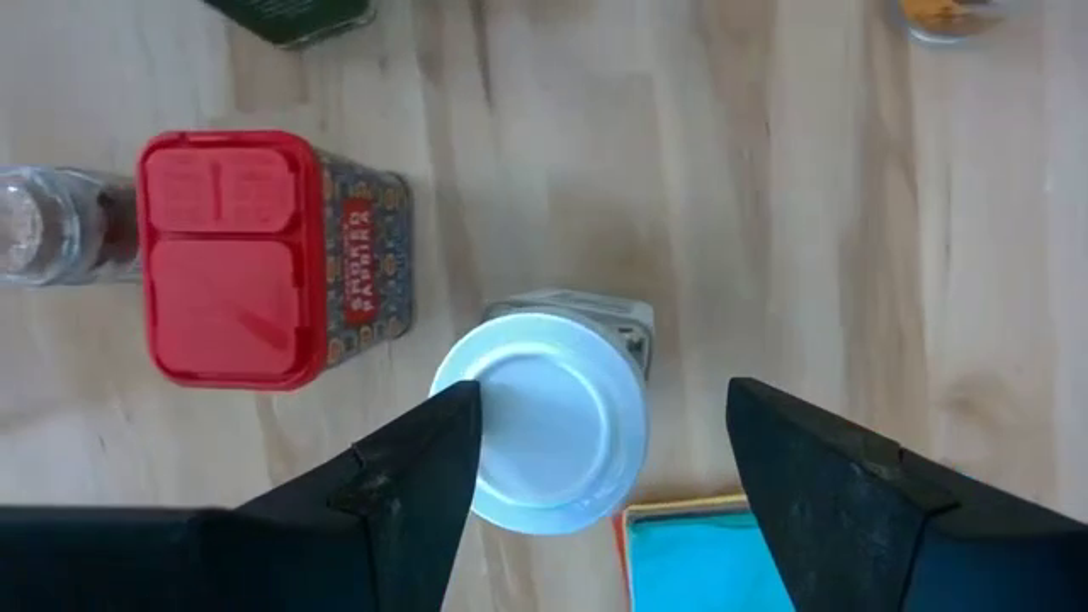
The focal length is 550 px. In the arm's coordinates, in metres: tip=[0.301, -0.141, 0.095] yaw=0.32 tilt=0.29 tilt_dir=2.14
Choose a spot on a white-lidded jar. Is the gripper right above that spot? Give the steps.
White-lidded jar: pixel (543, 430)
Where the gripper would land: (598, 406)
Gap right in the image: about -0.011 m
Gap up in the image: about -0.004 m
Image right, in the arm's axes = (cos(yaw), sin(yaw)) = (cos(0.32), sin(0.32)) = (0.949, 0.315)
Image up, in the arm's axes = (-sin(yaw), cos(yaw)) = (-0.315, 0.949)
Move = gap right * image right + gap up * image up = -0.011 * (0.949, 0.315) + (-0.004) * (-0.315, 0.949) = (-0.009, -0.007) m
Target = tip + move = (0.301, -0.141) + (-0.009, -0.007) = (0.292, -0.148) m
Length of the move = sqrt((-0.009)^2 + (-0.007)^2) = 0.011 m
Lined up (within 0.02 m)? 0.011 < 0.02, so yes
